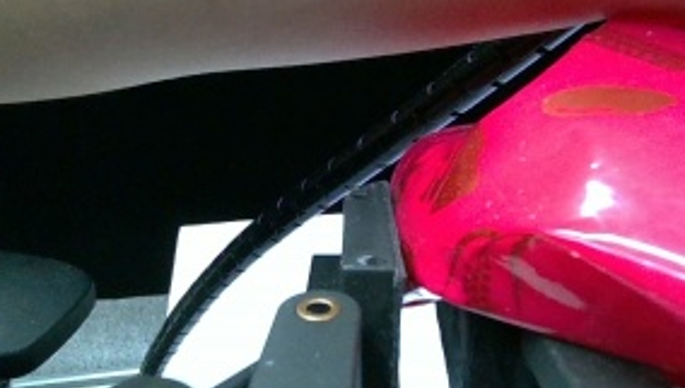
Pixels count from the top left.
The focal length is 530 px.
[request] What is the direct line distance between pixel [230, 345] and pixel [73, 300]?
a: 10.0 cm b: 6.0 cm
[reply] a
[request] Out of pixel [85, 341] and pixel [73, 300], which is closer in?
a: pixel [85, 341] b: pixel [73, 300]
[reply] b
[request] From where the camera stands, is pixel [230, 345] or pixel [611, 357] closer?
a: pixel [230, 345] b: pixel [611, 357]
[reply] b
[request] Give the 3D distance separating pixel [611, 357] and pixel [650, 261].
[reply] 1.4 cm
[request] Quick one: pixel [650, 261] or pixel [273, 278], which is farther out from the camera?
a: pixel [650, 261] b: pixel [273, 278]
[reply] b
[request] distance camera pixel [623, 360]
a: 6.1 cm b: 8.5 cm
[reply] a
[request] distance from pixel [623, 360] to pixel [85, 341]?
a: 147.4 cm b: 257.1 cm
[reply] a
